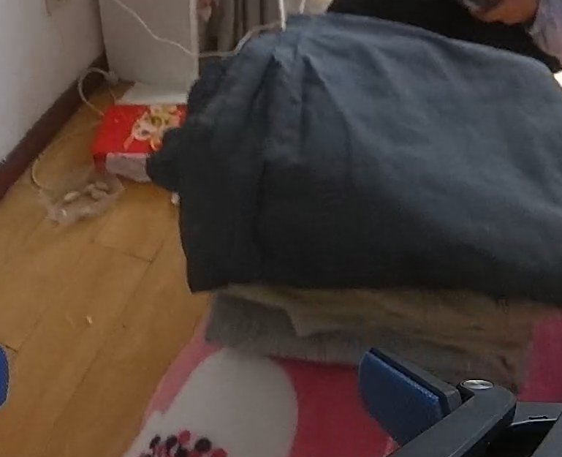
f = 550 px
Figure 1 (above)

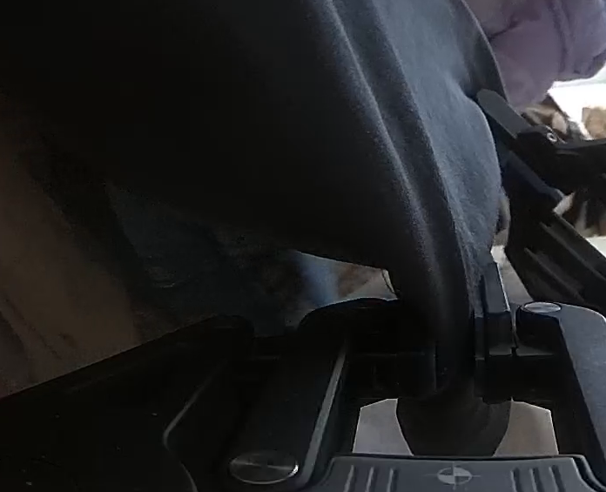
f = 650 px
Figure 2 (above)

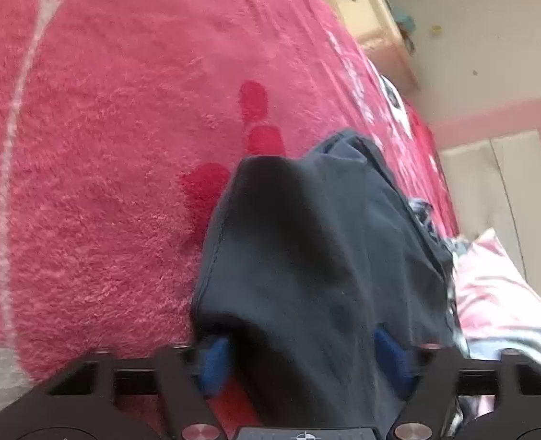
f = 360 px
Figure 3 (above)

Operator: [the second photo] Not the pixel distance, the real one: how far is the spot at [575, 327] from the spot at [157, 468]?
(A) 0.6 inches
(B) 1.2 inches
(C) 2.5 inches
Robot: (C)
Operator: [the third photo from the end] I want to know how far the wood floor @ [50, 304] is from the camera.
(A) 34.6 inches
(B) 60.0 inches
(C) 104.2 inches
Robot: (A)
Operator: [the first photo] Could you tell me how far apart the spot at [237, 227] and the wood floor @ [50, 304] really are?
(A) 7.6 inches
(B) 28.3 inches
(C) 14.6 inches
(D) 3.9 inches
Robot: (B)
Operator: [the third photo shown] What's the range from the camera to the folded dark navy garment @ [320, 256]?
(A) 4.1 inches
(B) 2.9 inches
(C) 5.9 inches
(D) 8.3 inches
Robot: (C)
